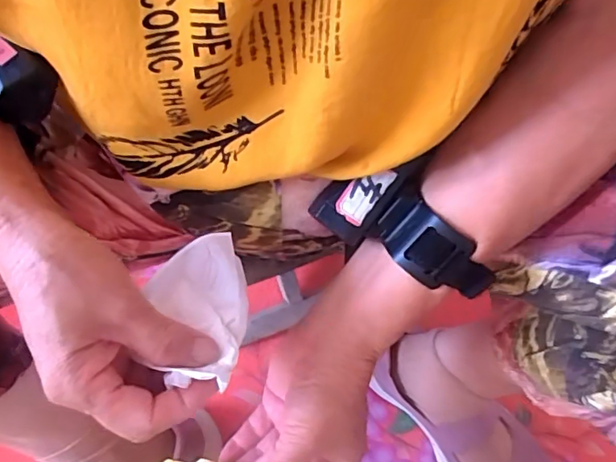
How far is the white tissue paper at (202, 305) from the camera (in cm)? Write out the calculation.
Edge pixels: (193, 240), (222, 392)
Actual span: about 8.7 cm
Span in pixels = sqrt((222 - 193)^2 + (392 - 240)^2) = 155 px
Focal length: about 520 px
Depth = focal length * actual span / span in pixels = 520 * 8.7 / 155 = 29.2 cm
